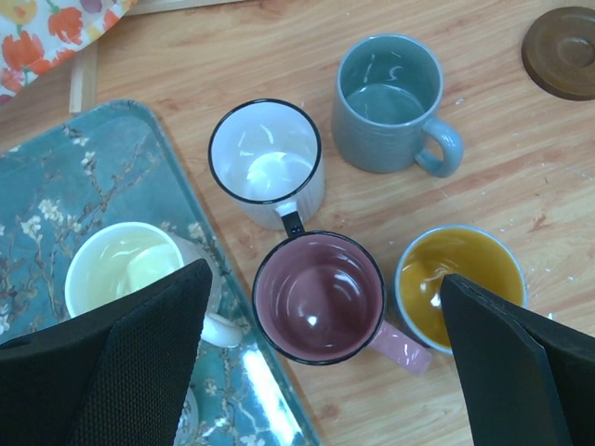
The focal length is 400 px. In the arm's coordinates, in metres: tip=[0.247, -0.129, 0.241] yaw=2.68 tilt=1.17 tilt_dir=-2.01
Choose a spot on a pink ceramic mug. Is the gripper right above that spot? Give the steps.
Pink ceramic mug: at (320, 295)
Where the gripper would land: (338, 320)
Offset right in the picture ≈ -0.017 m
Offset up in the picture ≈ 0.022 m
Picture right, in the arm's axes = (cos(yaw), sin(yaw)) = (cos(2.68), sin(2.68)) = (-0.895, 0.445)
Picture up, in the arm's axes = (-sin(yaw), cos(yaw)) = (-0.445, -0.895)
Move = offset right × picture right + offset up × picture up = -0.017 × (-0.895, 0.445) + 0.022 × (-0.445, -0.895) = (0.005, -0.027) m
Goal = tip + move = (0.247, -0.129) + (0.005, -0.027) = (0.252, -0.156) m
Distance to move = √(0.005² + (-0.027)²) = 0.027 m
Lined up (within 0.02 m)? 0.027 ≥ 0.02, so no
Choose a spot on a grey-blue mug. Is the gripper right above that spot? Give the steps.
Grey-blue mug: at (387, 98)
Where the gripper would land: (338, 320)
Offset right in the picture ≈ 0.049 m
Offset up in the picture ≈ 0.227 m
Picture right, in the arm's axes = (cos(yaw), sin(yaw)) = (cos(2.68), sin(2.68)) = (-0.895, 0.445)
Picture up, in the arm's axes = (-sin(yaw), cos(yaw)) = (-0.445, -0.895)
Move = offset right × picture right + offset up × picture up = 0.049 × (-0.895, 0.445) + 0.227 × (-0.445, -0.895) = (-0.145, -0.181) m
Goal = tip + move = (0.247, -0.129) + (-0.145, -0.181) = (0.102, -0.310) m
Distance to move = √((-0.145)² + (-0.181)²) = 0.232 m
Lined up (within 0.02 m)? 0.232 ≥ 0.02, so no
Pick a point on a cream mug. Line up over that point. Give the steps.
Cream mug: at (125, 269)
Where the gripper would land: (338, 320)
Offset right in the picture ≈ -0.192 m
Offset up in the picture ≈ 0.041 m
Picture right, in the arm's axes = (cos(yaw), sin(yaw)) = (cos(2.68), sin(2.68)) = (-0.895, 0.445)
Picture up, in the arm's axes = (-sin(yaw), cos(yaw)) = (-0.445, -0.895)
Move = offset right × picture right + offset up × picture up = -0.192 × (-0.895, 0.445) + 0.041 × (-0.445, -0.895) = (0.154, -0.122) m
Goal = tip + move = (0.247, -0.129) + (0.154, -0.122) = (0.401, -0.251) m
Distance to move = √(0.154² + (-0.122)²) = 0.196 m
Lined up to begin with (within 0.02 m)? 0.196 ≥ 0.02, so no
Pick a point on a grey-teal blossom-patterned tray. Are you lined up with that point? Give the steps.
Grey-teal blossom-patterned tray: at (8, 223)
Where the gripper would land: (338, 320)
Offset right in the picture ≈ -0.333 m
Offset up in the picture ≈ 0.089 m
Picture right, in the arm's axes = (cos(yaw), sin(yaw)) = (cos(2.68), sin(2.68)) = (-0.895, 0.445)
Picture up, in the arm's axes = (-sin(yaw), cos(yaw)) = (-0.445, -0.895)
Move = offset right × picture right + offset up × picture up = -0.333 × (-0.895, 0.445) + 0.089 × (-0.445, -0.895) = (0.258, -0.228) m
Goal = tip + move = (0.247, -0.129) + (0.258, -0.228) = (0.505, -0.357) m
Distance to move = √(0.258² + (-0.228)²) = 0.344 m
Lined up (within 0.02 m)? 0.344 ≥ 0.02, so no
